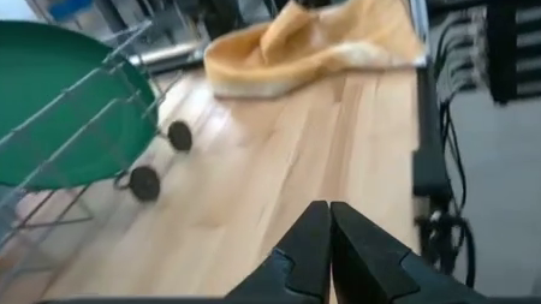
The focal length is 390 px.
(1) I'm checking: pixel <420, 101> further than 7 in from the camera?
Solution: yes
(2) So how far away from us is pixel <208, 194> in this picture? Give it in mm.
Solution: I'd say 451 mm.
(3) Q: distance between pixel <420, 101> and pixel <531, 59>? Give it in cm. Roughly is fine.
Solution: Straight line: 30 cm.
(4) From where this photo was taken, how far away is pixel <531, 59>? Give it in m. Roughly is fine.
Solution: 0.60 m from the camera.
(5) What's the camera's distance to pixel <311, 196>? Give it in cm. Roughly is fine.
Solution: I'd estimate 39 cm.
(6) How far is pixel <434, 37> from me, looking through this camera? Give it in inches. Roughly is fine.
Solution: I'd say 26 in.
